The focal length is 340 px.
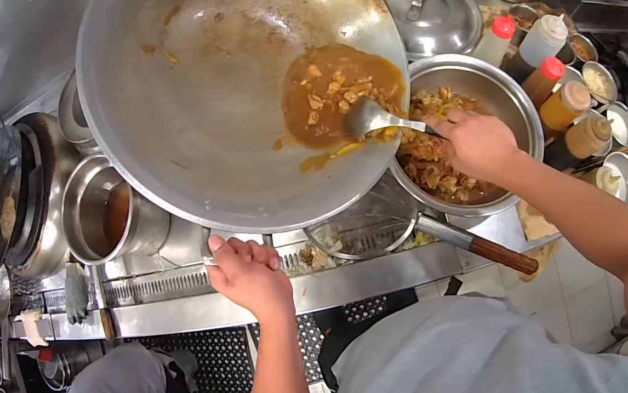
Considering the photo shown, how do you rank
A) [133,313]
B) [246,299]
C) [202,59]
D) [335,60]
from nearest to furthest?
[246,299]
[202,59]
[335,60]
[133,313]

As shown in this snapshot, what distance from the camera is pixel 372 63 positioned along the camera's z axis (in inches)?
23.40

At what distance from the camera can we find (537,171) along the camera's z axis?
14.51 inches

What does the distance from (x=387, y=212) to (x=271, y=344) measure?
1.345ft

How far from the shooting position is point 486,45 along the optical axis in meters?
0.63

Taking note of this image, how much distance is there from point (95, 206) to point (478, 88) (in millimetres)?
964

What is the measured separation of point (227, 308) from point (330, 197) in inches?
14.32

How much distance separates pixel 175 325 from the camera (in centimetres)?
69.6

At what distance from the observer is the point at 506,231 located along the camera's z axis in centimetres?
63.2

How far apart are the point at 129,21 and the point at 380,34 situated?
17.80 inches

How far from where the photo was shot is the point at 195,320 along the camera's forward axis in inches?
27.16

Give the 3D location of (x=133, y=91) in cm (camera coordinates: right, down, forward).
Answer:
(-27.7, -15.2, 44.1)

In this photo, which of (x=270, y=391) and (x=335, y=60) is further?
(x=335, y=60)

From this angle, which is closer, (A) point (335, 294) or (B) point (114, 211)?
(A) point (335, 294)

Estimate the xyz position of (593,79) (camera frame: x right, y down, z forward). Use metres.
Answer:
(0.709, -0.307, 0.615)

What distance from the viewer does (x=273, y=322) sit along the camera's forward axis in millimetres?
369

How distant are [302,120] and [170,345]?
4.435 feet

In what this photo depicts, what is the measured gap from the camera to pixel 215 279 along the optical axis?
1.225ft

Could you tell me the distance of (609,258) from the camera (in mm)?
272

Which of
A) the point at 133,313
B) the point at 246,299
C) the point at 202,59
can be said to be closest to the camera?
the point at 246,299

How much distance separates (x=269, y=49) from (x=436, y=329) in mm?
567

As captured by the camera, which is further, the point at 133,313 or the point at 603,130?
the point at 133,313

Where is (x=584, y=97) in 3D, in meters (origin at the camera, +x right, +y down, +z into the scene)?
(0.503, -0.189, 0.468)
